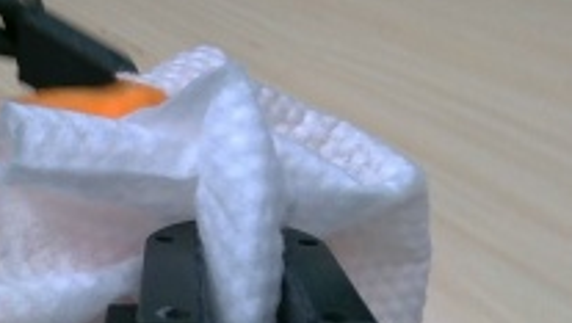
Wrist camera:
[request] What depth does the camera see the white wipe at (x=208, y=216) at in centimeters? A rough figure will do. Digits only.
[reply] 9
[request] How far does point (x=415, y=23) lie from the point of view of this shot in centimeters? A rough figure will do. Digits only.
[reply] 43
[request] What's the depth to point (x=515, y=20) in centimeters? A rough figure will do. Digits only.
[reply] 42
